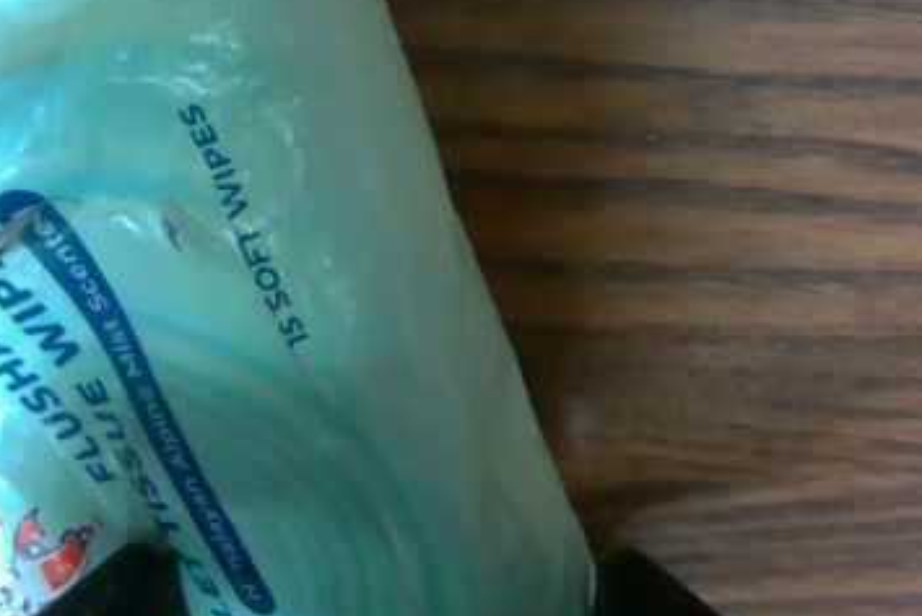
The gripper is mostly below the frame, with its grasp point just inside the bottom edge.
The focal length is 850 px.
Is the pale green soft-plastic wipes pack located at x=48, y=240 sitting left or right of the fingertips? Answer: Left
